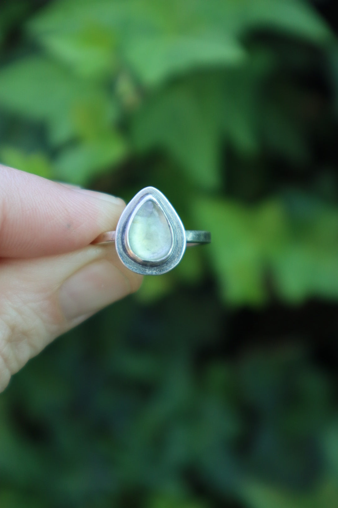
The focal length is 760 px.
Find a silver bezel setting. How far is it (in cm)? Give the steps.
Position in the image: (172, 226)
Opposite edges: (147, 187), (152, 274)
Size in pixels = sqrt((152 - 147)^2 + (274 - 187)^2) = 87 px
True size ≈ 1.5 cm
Depth = focal length * true size / size in pixels = 760 * 1.5 / 87 = 13.1 cm
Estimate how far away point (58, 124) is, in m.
0.188
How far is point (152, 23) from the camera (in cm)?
18.6
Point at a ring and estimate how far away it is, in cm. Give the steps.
Position in the image: (151, 235)
Opposite edges: (98, 236), (209, 243)
Size in pixels = sqrt((209 - 98)^2 + (243 - 236)^2) = 111 px
True size ≈ 1.9 cm
Depth = focal length * true size / size in pixels = 760 * 1.9 / 111 = 13.0 cm
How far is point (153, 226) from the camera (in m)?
0.133
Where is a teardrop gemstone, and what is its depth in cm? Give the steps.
Position in the image: (150, 233)
Opposite edges: (147, 200), (153, 262)
Size in pixels = sqrt((153 - 147)^2 + (262 - 200)^2) = 62 px
True size ≈ 1.1 cm
Depth = focal length * true size / size in pixels = 760 * 1.1 / 62 = 13.5 cm
